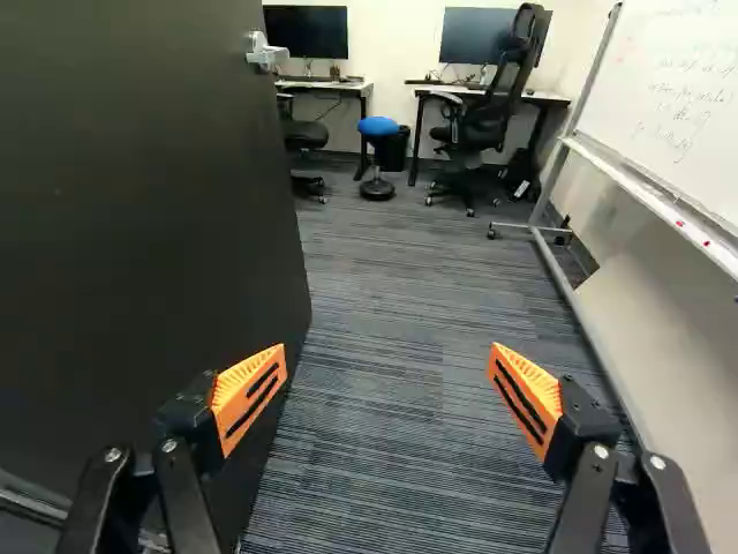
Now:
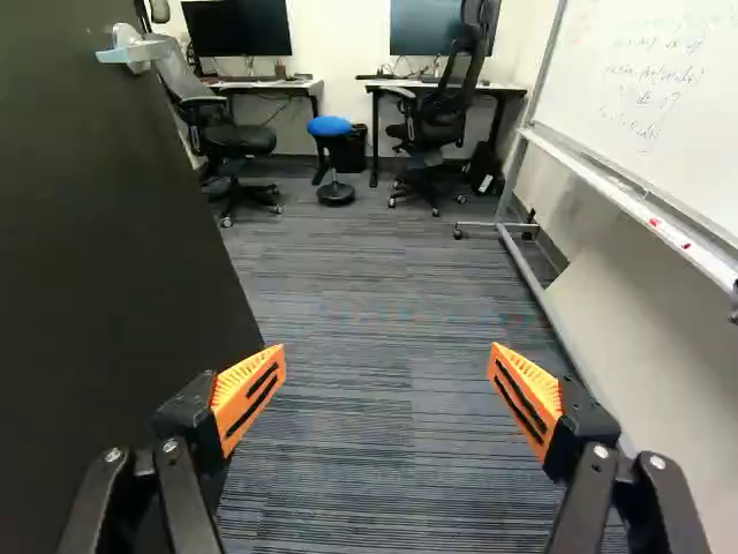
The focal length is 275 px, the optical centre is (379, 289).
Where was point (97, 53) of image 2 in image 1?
[247, 54]
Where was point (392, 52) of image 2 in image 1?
[441, 59]
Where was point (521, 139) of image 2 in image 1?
[562, 146]
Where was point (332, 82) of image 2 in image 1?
[381, 85]
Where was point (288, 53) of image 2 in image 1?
[345, 57]
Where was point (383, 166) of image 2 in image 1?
[421, 167]
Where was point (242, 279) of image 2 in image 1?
hidden
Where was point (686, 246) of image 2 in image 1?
[706, 243]
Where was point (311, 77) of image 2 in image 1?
[363, 80]
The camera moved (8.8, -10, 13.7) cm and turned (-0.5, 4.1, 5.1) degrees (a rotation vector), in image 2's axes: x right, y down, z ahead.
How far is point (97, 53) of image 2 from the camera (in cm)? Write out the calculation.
Same point in image 1: (247, 54)
Lens distortion: too large to triangulate
Depth ≈ 42.3 cm
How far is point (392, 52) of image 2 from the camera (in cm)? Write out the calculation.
Same point in image 1: (441, 59)
Lens distortion: small
Corrected for the turn = (441, 59) rotated by (0.5, -4.1, -5.1) degrees = (400, 54)
Disparity in x = 400 - 392 = 8 px, too small to triangulate
Depth ≈ 222.7 cm
